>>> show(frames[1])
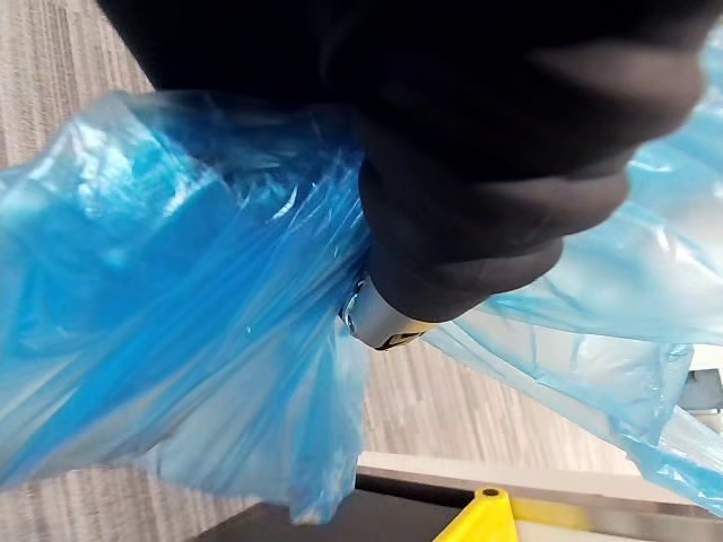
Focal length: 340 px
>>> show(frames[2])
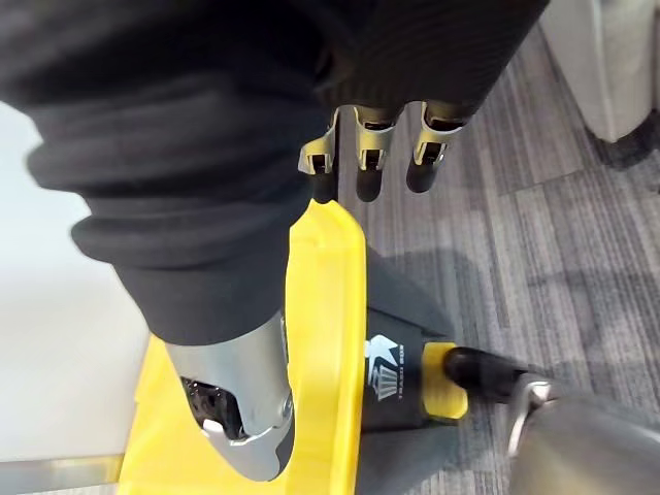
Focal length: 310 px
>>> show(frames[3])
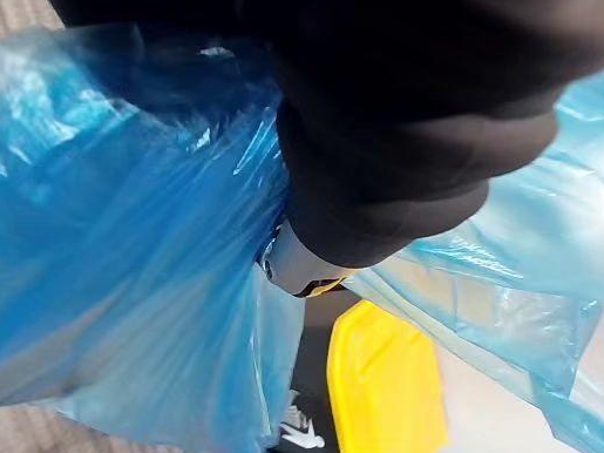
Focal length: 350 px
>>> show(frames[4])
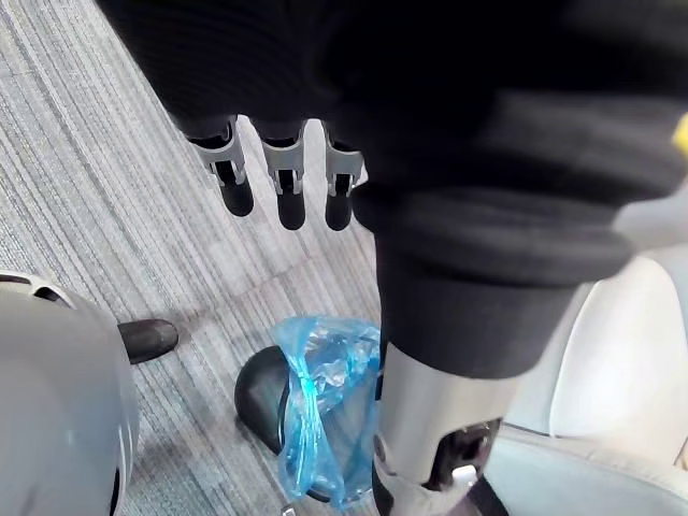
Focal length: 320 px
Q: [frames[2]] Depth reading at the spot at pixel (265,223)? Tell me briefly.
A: Approximately 5.9 centimeters.
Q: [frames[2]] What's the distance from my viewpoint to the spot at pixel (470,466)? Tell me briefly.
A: Depth: 51.5 centimeters.
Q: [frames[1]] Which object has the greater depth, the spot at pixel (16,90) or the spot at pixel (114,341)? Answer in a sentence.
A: The spot at pixel (16,90) is deeper.
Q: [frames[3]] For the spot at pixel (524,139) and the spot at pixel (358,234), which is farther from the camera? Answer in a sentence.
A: It would be the spot at pixel (358,234).
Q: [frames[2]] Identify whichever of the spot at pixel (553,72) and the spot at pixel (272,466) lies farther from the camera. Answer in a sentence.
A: The more distant is the spot at pixel (553,72).
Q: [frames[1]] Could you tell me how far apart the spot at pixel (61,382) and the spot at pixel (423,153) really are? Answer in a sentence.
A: It's about 15.6 centimeters.
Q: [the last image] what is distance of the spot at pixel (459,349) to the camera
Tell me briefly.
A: Maybe 6.4 centimeters.
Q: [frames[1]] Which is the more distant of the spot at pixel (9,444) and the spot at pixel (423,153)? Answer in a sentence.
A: The farther one is the spot at pixel (9,444).
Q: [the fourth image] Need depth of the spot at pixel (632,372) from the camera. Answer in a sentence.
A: It's 58.5 centimeters away.
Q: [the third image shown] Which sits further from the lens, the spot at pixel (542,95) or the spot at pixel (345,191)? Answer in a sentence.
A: The spot at pixel (345,191), it's more distant.
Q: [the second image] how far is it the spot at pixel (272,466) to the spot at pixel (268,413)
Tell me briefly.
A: Roughly 2.0 centimeters in a straight line.
